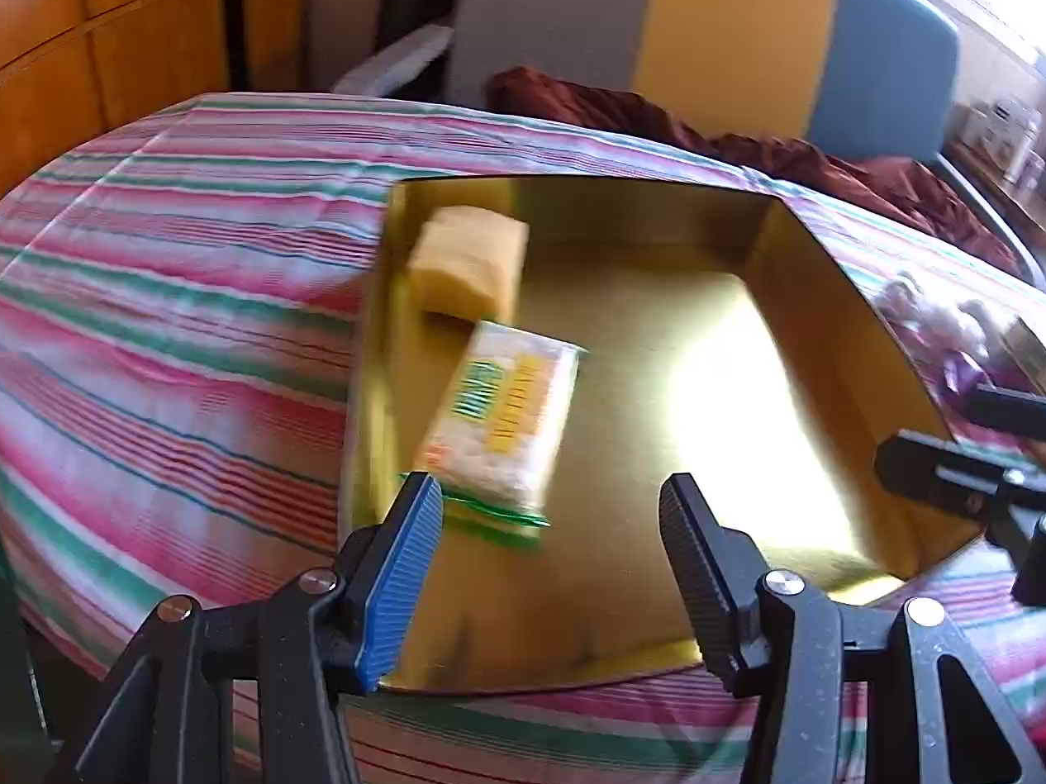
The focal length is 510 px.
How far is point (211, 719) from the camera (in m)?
0.050
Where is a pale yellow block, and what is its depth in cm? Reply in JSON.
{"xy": [470, 263], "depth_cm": 26.5}
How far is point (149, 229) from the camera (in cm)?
31.6
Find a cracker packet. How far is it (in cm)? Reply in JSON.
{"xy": [507, 424], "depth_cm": 21.0}
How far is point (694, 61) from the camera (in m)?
0.850
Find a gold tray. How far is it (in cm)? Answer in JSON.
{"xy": [834, 292], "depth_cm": 28.7}
